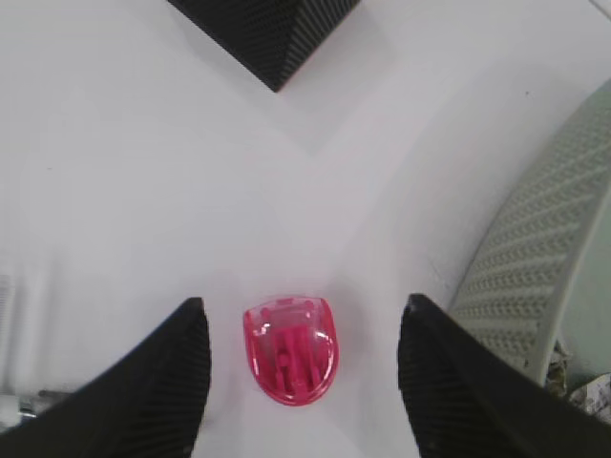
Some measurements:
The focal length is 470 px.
The pink translucent plastic pencil sharpener at pixel column 289, row 333 less wide than 60 millimeters?
yes
Let me know the depth of the pink translucent plastic pencil sharpener at pixel column 289, row 333.
192 millimeters
